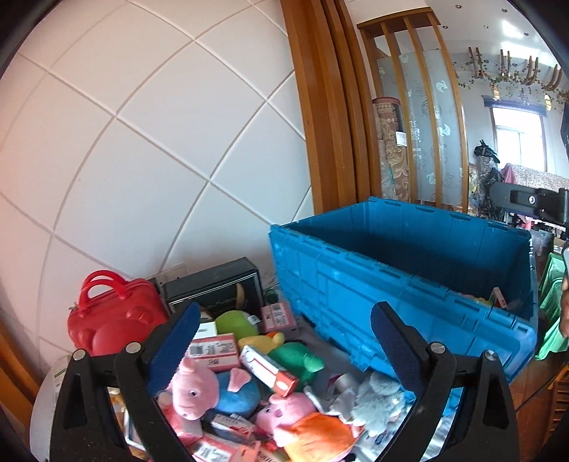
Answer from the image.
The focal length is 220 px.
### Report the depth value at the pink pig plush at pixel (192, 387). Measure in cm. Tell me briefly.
Around 28.5 cm.

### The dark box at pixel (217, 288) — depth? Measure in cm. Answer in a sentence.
Its depth is about 55.0 cm.

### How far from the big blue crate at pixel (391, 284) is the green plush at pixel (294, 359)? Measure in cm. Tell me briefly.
24.8 cm

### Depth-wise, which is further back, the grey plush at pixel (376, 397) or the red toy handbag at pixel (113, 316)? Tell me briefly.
Probably the red toy handbag.

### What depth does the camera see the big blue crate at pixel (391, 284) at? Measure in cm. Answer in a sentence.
Its depth is about 25.5 cm.

